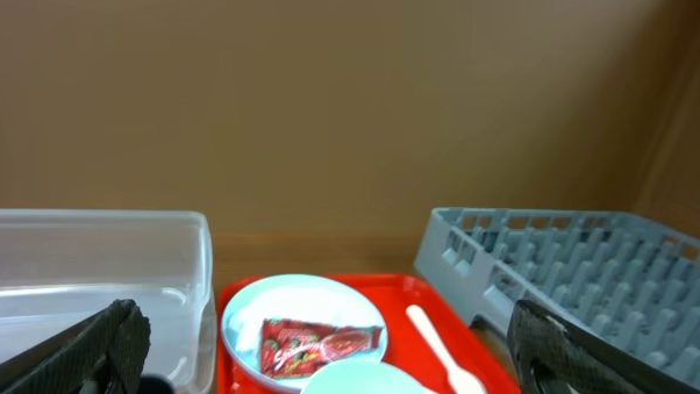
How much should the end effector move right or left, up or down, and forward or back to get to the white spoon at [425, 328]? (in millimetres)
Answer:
right 120 mm, then down 295 mm, then forward 275 mm
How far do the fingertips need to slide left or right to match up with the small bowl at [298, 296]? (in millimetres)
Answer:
left 40 mm
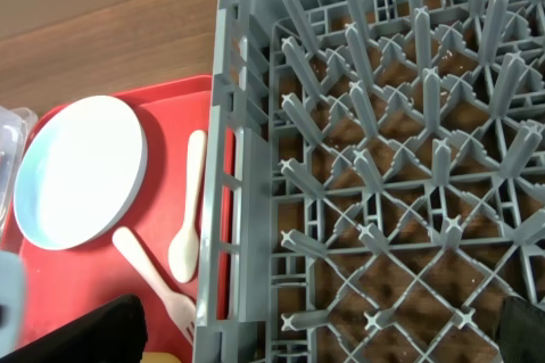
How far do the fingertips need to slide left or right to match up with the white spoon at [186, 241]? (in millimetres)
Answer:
left 133 mm
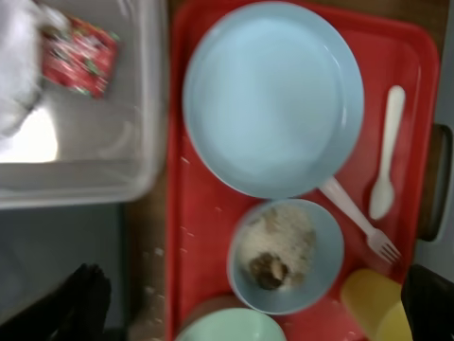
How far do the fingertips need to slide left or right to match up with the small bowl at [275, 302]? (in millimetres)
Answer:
right 20 mm
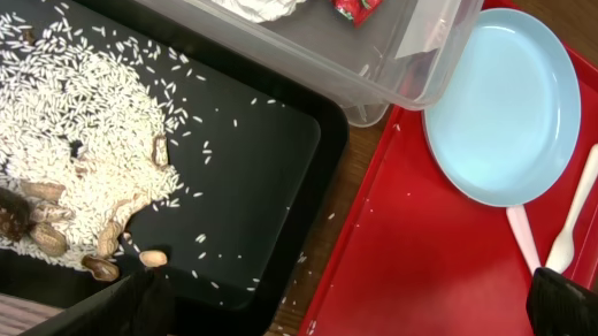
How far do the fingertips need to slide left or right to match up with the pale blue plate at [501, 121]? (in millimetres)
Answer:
right 150 mm
